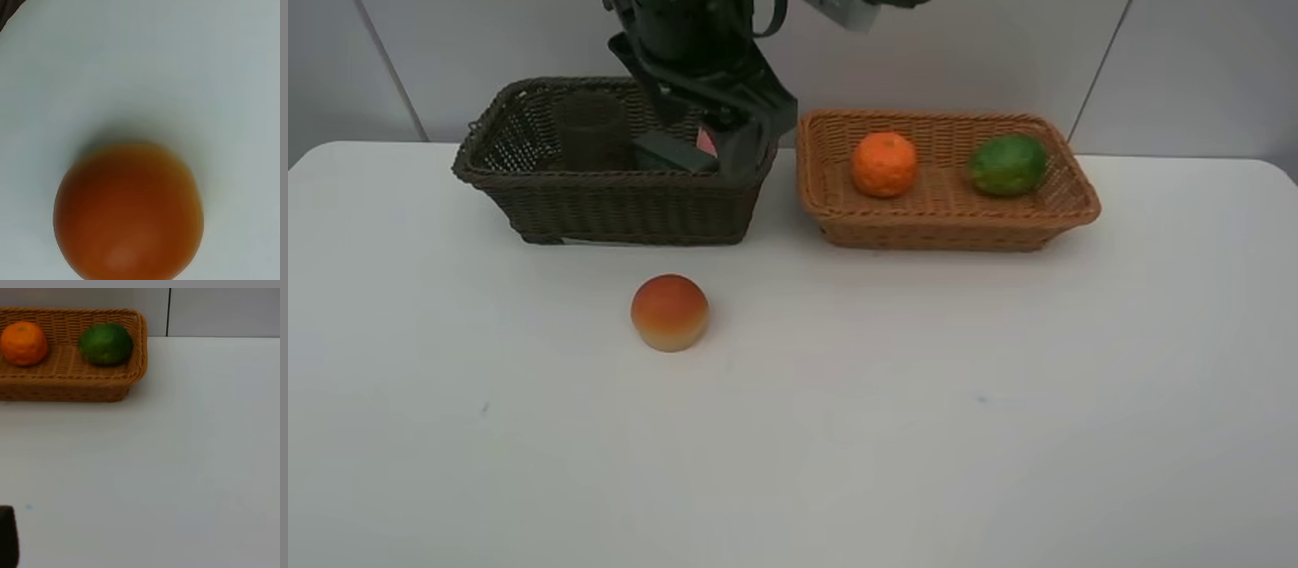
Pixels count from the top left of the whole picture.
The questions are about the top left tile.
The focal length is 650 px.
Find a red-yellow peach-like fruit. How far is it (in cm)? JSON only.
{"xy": [128, 216], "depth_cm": 26.8}
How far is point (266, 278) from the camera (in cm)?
32.7
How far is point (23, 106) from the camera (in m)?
0.331
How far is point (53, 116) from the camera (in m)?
0.329
